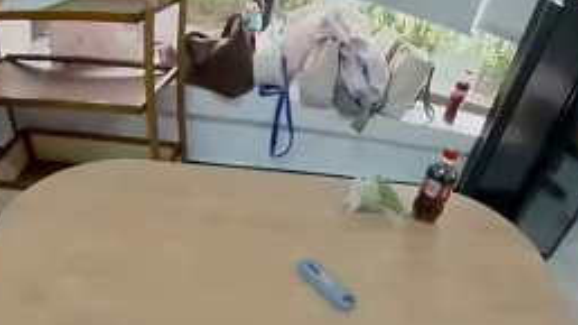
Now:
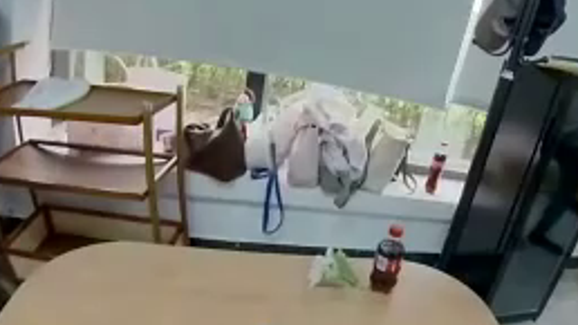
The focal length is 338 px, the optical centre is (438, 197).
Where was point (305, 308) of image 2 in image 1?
[345, 236]
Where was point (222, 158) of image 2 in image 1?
[228, 70]
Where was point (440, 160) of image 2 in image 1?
[462, 88]
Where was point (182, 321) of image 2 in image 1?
[202, 252]
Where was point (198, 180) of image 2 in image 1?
[200, 96]
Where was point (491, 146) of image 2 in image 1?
[530, 76]
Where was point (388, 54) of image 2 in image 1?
out of view
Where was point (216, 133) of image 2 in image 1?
[221, 42]
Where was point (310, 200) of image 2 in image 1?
[324, 122]
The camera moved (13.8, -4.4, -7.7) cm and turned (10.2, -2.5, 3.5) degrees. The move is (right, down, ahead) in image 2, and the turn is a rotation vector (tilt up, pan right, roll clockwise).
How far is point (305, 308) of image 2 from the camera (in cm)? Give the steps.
Same point in image 1: (345, 236)
Lens distortion: too large to triangulate
Depth by eye ≈ 63.2 cm
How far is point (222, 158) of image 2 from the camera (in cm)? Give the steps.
Same point in image 1: (228, 70)
Lens distortion: too large to triangulate
Depth by eye ≈ 109.9 cm
